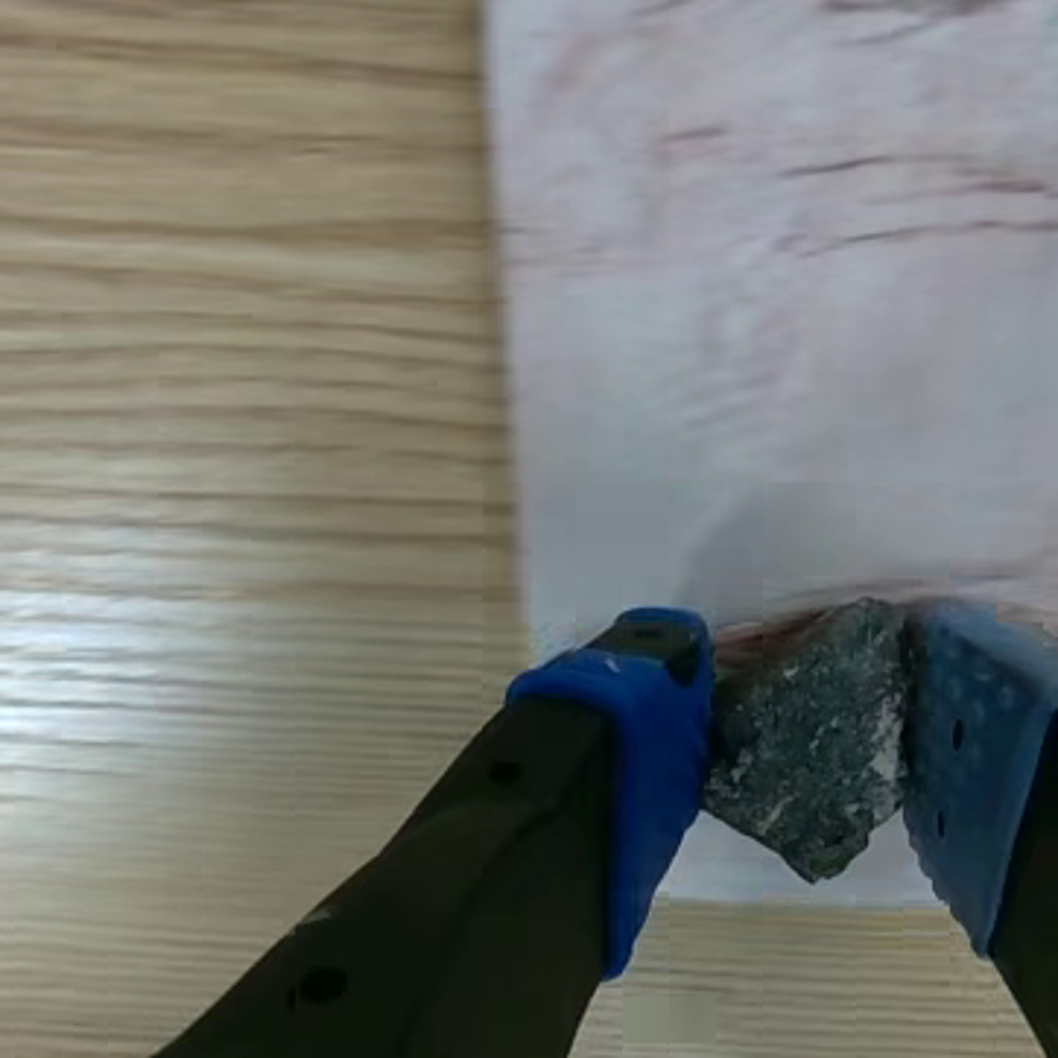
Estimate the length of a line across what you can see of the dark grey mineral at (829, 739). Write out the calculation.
Actual size ≈ 2.1 cm
Edge pixels: (710, 736), (900, 742)
Size in pixels = √((900 - 710)² + (742 - 736)²) = 190 px
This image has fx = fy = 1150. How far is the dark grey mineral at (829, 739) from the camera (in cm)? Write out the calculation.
Depth = focal length · actual size / size in pixels = 1150 · 2.1 / 190 = 12.7 cm
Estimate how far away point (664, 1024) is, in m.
0.153
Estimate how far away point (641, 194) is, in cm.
9.8
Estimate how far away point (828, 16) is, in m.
0.092
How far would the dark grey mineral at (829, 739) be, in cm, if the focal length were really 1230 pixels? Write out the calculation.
Depth = focal length · actual size / size in pixels = 1230 · 2.1 / 190 = 13.6 cm
